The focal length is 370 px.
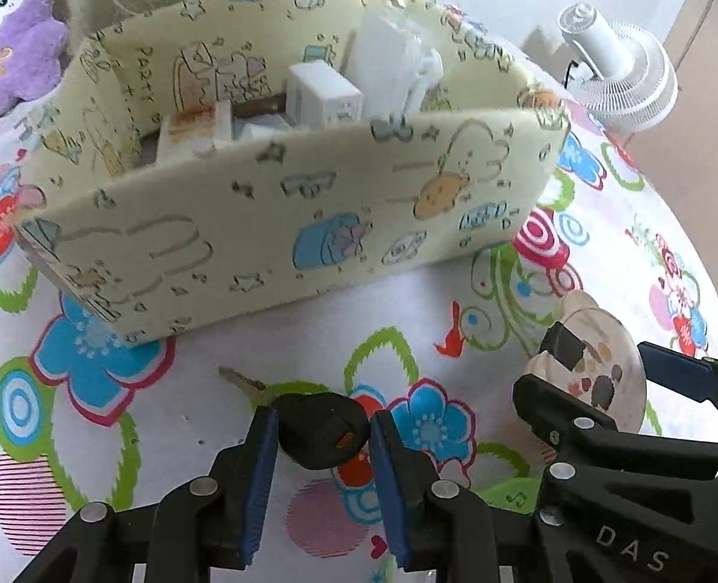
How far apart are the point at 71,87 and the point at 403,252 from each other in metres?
0.165

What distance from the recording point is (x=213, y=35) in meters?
0.159

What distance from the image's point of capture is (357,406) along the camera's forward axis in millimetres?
122

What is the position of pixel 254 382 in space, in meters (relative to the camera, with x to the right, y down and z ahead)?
(-0.045, 0.040, 0.152)

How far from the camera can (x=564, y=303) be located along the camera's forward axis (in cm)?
15.9

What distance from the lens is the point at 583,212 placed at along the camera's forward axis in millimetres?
238

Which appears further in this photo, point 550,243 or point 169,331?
point 550,243

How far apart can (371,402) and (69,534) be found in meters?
0.129

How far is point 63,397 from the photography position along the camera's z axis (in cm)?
13.1

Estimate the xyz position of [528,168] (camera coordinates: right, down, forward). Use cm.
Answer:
(6.8, -4.9, 12.9)

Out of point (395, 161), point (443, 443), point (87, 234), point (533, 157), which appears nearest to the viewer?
point (87, 234)

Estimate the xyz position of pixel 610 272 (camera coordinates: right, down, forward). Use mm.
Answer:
(178, -17, 216)

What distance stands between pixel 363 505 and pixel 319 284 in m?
0.097

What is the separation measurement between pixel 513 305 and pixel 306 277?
0.115 meters

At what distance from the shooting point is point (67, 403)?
0.130 metres

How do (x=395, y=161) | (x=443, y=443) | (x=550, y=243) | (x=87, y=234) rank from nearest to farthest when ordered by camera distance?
(x=87, y=234), (x=395, y=161), (x=443, y=443), (x=550, y=243)

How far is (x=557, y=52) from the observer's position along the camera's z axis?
2.204 feet

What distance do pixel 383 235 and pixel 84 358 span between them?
0.153 meters

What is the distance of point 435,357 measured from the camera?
0.169 metres

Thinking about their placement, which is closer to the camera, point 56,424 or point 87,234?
point 87,234

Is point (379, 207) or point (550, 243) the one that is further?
point (550, 243)

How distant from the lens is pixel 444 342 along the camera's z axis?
0.173m

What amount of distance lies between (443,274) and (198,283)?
124mm
